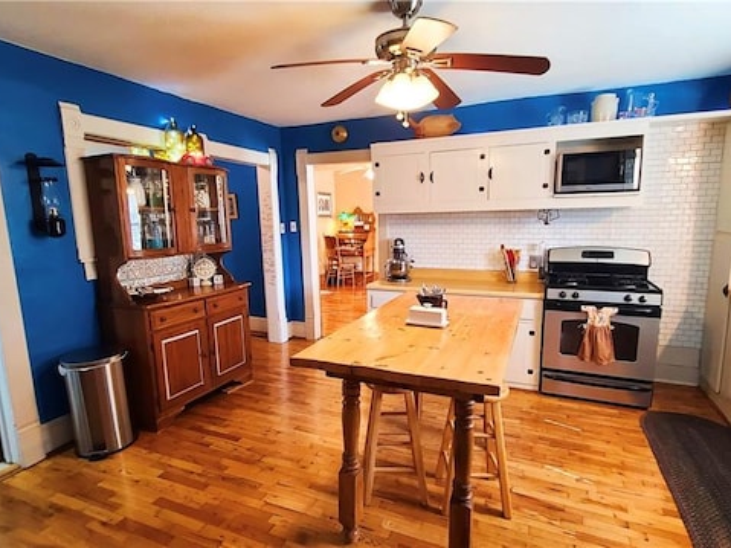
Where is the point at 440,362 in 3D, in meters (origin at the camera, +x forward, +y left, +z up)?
(1.54, -0.28, -0.33)

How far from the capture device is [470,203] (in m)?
3.53

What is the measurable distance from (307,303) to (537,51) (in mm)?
3319

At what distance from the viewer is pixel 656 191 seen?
3279mm

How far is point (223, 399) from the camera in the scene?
129 inches

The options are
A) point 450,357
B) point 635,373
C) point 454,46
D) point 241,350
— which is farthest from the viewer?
point 241,350

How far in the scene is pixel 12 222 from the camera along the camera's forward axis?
234 centimetres

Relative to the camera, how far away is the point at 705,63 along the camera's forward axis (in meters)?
2.75

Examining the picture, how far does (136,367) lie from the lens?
2.75 meters

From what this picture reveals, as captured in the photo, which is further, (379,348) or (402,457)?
(402,457)

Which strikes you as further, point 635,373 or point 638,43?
point 635,373

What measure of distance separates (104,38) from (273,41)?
927 millimetres

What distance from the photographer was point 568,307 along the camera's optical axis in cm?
306

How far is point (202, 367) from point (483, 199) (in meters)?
2.64

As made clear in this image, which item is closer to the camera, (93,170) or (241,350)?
(93,170)

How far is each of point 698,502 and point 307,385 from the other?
2.63m

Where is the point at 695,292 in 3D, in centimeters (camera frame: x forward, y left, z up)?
(327, -265, -15)

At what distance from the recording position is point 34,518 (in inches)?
79.8

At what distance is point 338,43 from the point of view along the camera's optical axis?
7.66ft

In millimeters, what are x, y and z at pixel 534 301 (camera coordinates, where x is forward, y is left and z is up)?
(3163, -1313, -214)

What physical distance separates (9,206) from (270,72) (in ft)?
5.77

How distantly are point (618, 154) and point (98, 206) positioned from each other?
3709mm

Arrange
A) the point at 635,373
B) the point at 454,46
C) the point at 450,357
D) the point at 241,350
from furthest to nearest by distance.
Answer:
the point at 241,350 → the point at 635,373 → the point at 454,46 → the point at 450,357
